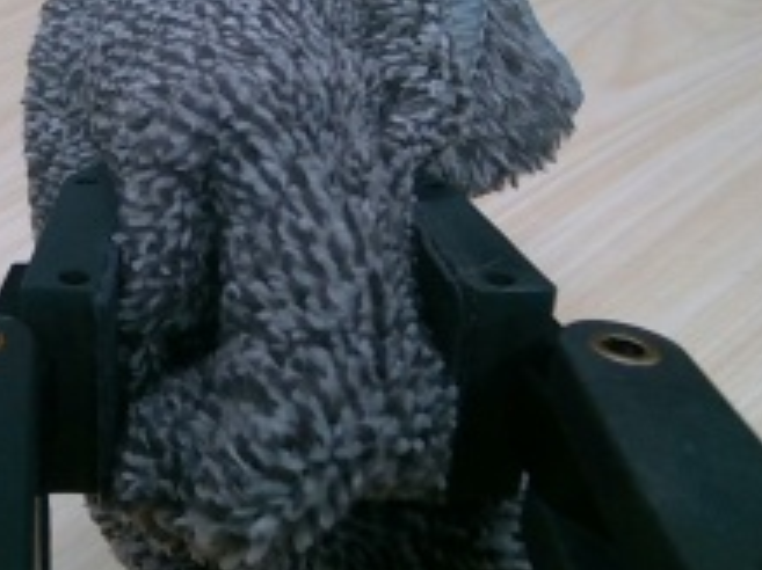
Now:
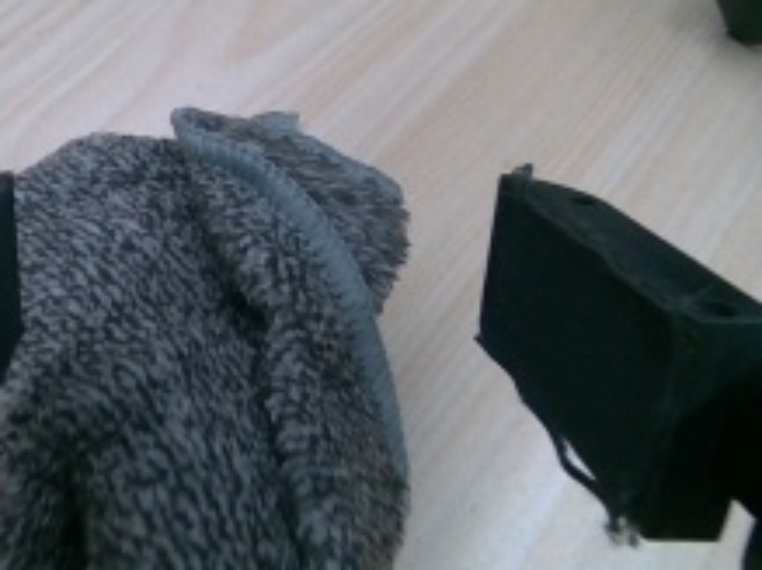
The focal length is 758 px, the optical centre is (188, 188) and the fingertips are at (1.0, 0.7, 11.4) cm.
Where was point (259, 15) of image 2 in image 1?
[633, 60]
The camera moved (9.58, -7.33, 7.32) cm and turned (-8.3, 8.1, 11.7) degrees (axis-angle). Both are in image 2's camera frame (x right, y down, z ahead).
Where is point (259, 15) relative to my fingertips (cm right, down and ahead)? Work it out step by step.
Same point in image 1: (633, 60)
Lens distortion: small
With the camera's turn undone = (633, 60) rotated by (8.3, -8.1, -11.7) degrees = (471, -119)
Disparity in x = 471 - 259 = 212 px
Pixels from centre = 471 - 188 = 283 px
Depth = (focal length * move right - pixels from centre * move ahead) / disparity = (758 * 9.58 - 283 * 7.32) / 212 = (7261.64 - 2071.56) / 212 = 5190.08 / 212 = 24.5 cm
Right of the camera = (x - centre x) * depth / focal length = (259 - 188) * 24.5 / 758 = 2.3 cm
Down from the camera = (y - centre y) * depth / focal length = (15 - 188) * 24.5 / 758 = -5.6 cm
From the fingertips = (right, down, depth) - fingertips = (2.3, -5.6, 24.5) - (1.0, 0.7, 11.4) = (1.3, -6.3, 13.1) cm
Between the fingers? no
